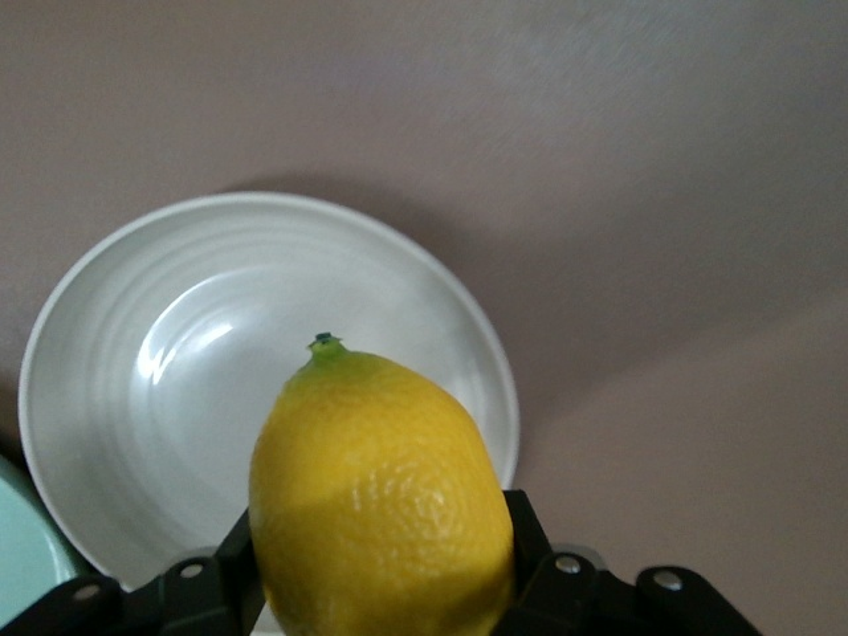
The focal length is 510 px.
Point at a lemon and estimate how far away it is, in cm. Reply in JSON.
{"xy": [380, 526], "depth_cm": 10.1}
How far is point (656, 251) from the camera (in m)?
0.211
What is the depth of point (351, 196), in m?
0.202
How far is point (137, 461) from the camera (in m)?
0.217
